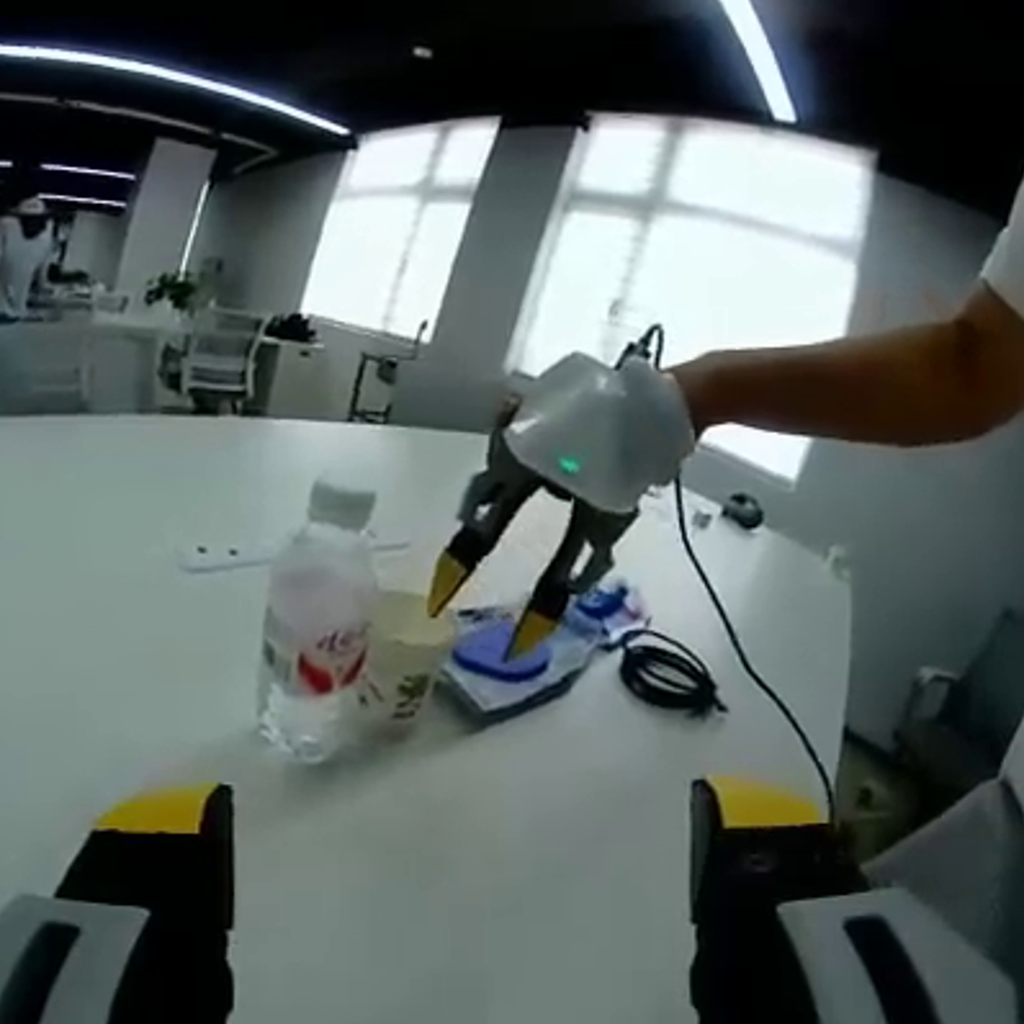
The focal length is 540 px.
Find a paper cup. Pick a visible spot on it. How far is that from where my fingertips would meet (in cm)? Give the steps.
Where the fingertips would meet: at (452, 758), depth ≈ 12.4 cm
Paper cup: at (410, 644), depth ≈ 32.6 cm
Ahead = object depth - fingertip depth = 32.6 - 12.4 = 20.2 cm
Right of the fingertips ≈ -3.0 cm
Down from the fingertips ≈ 0.7 cm
Straight-line distance = sqrt(ahead^2 + right^2 + down^2) = sqrt(20.2^2 + (-3.0)^2 + 0.7^2) = 20.4 cm
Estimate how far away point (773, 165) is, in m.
1.872
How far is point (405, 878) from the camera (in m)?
0.250
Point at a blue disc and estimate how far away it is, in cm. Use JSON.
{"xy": [479, 652], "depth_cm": 47.1}
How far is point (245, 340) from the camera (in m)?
2.983
